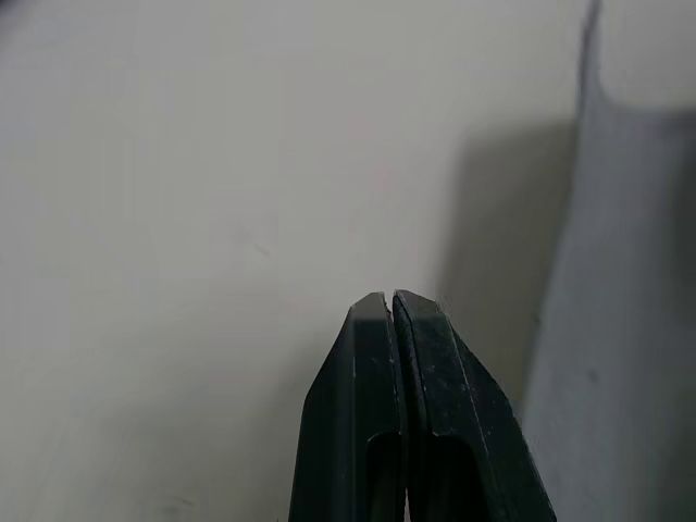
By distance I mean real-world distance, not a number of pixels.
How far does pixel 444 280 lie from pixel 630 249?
0.174 feet

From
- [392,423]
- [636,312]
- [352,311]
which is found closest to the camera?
[392,423]

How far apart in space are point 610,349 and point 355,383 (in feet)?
0.274

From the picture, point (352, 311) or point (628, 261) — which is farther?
point (628, 261)

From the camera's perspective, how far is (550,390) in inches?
4.36

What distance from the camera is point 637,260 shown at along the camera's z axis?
0.392 feet

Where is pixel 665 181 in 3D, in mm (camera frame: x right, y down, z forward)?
(93, -25, 125)

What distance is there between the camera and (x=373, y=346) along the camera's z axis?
0.071 m

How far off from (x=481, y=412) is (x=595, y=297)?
77mm

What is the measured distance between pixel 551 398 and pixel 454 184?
2.90 inches

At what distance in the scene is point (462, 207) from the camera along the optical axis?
0.464 feet

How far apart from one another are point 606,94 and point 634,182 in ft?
0.108

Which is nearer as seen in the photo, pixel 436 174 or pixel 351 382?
pixel 351 382

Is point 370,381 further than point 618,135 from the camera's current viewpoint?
No

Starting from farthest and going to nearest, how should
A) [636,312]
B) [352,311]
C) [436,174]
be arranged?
[436,174] > [636,312] > [352,311]

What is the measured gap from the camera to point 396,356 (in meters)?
0.071

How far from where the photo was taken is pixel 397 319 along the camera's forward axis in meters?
0.079

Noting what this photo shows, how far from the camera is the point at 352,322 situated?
7.6 cm

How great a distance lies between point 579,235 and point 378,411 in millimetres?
96

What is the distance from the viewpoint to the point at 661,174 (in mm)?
125

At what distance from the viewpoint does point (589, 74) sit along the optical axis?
0.464 ft

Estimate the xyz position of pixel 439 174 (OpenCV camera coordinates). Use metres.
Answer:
(0.032, -0.031, 0.149)

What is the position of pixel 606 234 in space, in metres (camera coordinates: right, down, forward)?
(0.075, -0.009, 0.124)
